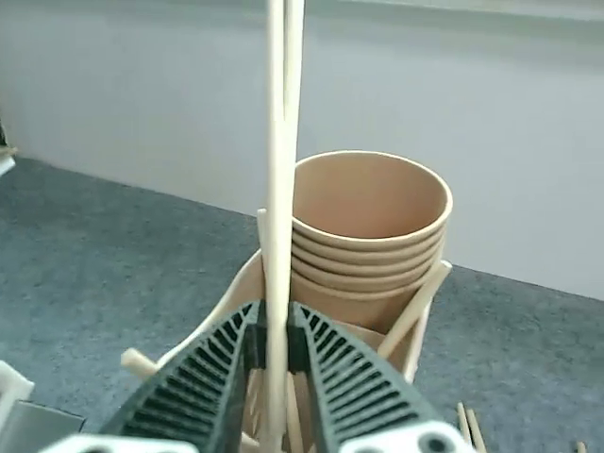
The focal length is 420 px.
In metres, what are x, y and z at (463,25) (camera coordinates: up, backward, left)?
(0.162, -0.345, -0.121)

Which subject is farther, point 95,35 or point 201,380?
point 95,35

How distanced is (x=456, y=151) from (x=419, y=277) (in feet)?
0.851

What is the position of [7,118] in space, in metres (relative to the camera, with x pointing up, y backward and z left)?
(0.164, -0.643, 0.464)

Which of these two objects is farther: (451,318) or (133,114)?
(133,114)

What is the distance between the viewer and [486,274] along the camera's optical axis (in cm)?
43.6

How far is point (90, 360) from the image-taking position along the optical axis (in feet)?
1.048

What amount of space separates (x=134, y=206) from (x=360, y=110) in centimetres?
29.0

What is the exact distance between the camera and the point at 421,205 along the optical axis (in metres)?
0.203

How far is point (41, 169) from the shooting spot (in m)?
0.579

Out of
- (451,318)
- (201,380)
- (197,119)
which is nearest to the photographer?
(201,380)

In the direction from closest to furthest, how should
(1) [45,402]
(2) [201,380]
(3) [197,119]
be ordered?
(2) [201,380], (1) [45,402], (3) [197,119]

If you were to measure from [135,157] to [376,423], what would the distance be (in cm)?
56.4

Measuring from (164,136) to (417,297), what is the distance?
0.448 m

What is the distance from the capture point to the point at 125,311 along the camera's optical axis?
1.195 feet

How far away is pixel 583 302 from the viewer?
0.407 m

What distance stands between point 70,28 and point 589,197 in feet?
1.939

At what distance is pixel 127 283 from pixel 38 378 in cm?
10.9

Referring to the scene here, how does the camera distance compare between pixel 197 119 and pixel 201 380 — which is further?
pixel 197 119

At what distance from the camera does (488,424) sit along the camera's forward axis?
0.293 metres

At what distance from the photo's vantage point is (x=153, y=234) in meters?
0.463

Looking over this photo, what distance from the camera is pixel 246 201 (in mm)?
526

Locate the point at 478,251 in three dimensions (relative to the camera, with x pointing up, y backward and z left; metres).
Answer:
(-0.025, -0.434, -0.168)
